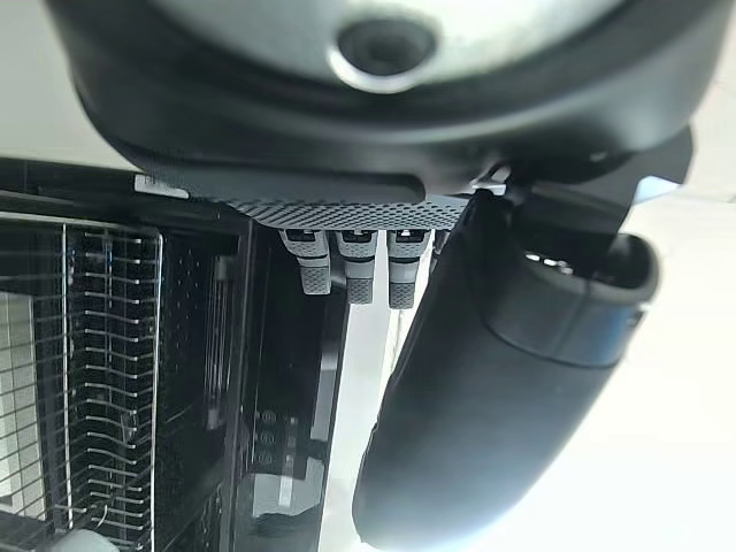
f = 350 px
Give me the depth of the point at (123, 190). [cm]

34.8cm

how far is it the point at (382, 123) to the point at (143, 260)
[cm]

40.5cm

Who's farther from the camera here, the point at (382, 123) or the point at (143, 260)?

The point at (143, 260)

